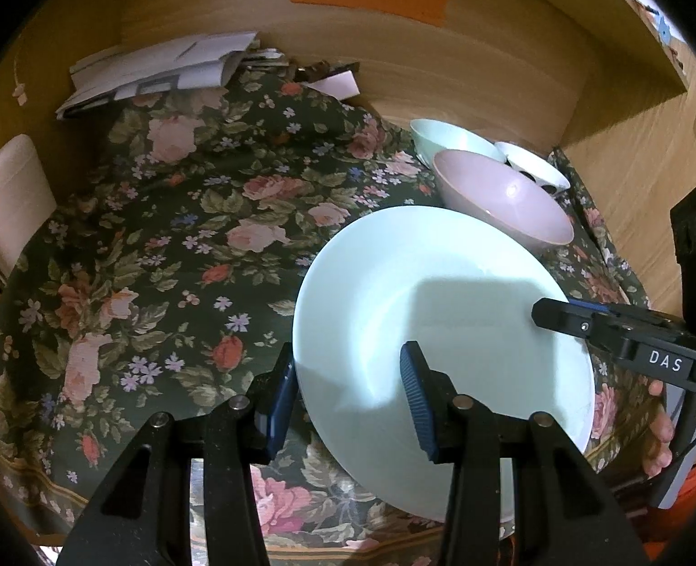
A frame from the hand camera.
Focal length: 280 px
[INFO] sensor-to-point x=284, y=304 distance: 17.1 cm.
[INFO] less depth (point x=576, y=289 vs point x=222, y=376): Point x=222, y=376.
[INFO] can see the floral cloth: Yes.
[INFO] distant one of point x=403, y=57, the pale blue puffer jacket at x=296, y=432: Can't see any pale blue puffer jacket.
